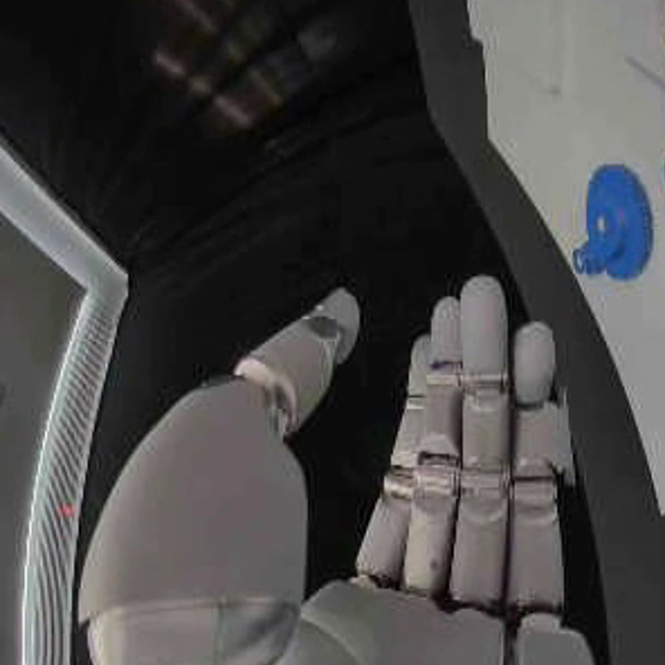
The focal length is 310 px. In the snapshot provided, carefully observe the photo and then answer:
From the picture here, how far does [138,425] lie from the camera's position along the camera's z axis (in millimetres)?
1061

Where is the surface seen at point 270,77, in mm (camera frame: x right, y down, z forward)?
(-243, -821, 1093)

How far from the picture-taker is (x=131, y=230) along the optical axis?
1484mm

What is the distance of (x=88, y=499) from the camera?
40.53 inches

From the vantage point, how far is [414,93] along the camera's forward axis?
1.139 meters

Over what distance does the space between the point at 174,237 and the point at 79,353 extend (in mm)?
698

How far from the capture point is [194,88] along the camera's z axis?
106.8cm

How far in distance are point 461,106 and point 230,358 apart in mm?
835

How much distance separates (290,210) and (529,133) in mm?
1032

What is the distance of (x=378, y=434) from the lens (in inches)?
26.50

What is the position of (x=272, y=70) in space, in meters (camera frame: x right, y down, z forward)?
(-0.232, -0.835, 1.076)

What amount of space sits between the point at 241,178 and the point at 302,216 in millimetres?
476

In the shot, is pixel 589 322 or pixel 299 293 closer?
pixel 589 322

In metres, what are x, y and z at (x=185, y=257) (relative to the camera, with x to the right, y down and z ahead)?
(-0.712, -0.315, 1.416)

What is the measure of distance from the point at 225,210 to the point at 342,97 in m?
0.668

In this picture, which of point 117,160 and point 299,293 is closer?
point 299,293

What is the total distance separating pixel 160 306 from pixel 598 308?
1.532 metres

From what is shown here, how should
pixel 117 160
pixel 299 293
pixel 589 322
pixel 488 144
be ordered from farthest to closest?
pixel 117 160 > pixel 299 293 > pixel 488 144 > pixel 589 322

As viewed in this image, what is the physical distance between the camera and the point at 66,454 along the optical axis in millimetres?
1043

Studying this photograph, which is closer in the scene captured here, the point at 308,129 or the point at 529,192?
the point at 529,192

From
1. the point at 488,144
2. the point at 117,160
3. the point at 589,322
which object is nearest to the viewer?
the point at 589,322

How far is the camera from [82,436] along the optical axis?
1.139 m

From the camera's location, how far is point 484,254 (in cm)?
76.2
